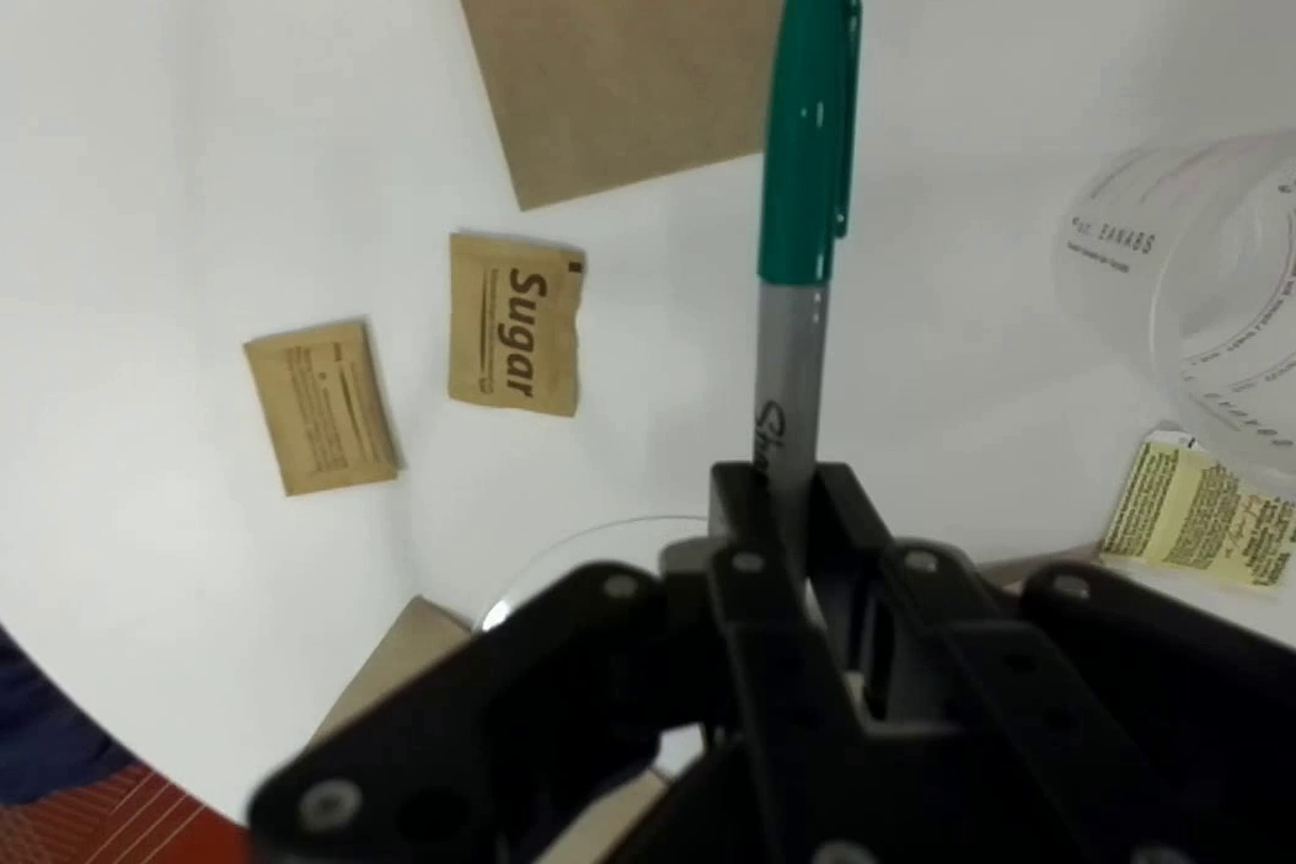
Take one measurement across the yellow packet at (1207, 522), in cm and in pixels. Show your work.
Actual size ≈ 6.6 cm
Edges: (1124, 489), (1291, 555)
Size in pixels = √((1291 - 1124)² + (555 - 489)²) = 180 px
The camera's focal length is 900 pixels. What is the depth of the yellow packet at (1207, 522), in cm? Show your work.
Distance = focal length · actual size / size in pixels = 900 · 6.6 / 180 = 33.0 cm
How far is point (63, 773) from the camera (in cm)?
70.5
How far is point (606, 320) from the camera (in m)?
0.322
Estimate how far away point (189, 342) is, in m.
0.338
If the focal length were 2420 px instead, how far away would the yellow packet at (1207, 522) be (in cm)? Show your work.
Distance = focal length · actual size / size in pixels = 2420 · 6.6 / 180 = 88.7 cm
